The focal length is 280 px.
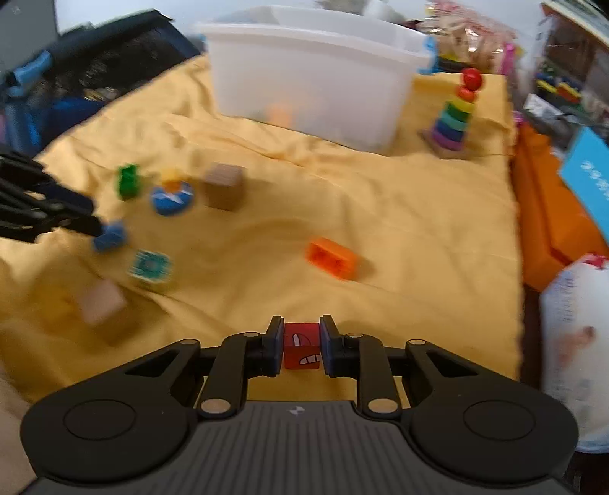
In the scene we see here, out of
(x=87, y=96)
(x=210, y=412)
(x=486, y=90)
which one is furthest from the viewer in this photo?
(x=87, y=96)

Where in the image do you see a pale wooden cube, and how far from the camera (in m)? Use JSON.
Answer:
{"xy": [100, 303], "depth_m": 0.143}

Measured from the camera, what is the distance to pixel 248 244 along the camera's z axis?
212 mm

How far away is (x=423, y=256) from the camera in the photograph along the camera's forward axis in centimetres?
21.7

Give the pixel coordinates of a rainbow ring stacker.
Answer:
(456, 114)

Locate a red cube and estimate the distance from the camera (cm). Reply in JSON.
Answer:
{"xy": [301, 346], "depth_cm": 12.2}

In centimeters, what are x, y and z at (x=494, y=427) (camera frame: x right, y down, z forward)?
(4.1, 3.8, 4.2)

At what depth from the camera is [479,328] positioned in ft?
0.584

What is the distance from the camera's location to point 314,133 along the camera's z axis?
1.035 ft

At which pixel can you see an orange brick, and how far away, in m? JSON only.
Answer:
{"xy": [332, 258], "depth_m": 0.195}

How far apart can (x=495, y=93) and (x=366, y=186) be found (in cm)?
32.5

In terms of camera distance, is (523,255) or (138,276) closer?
(138,276)

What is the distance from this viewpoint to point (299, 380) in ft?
0.501

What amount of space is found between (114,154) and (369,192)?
0.294m

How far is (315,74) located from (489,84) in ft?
1.034

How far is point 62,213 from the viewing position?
0.147 m

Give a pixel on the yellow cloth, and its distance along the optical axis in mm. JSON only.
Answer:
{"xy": [400, 213], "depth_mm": 243}

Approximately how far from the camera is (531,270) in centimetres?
21.5

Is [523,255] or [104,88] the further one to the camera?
[104,88]

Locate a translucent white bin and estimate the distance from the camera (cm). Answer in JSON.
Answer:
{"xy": [312, 76], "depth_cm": 25.6}

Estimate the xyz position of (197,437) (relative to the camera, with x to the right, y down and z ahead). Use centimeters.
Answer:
(-2.1, 3.7, 4.4)

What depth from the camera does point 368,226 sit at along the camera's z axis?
23.2 cm

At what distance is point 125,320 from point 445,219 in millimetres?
273
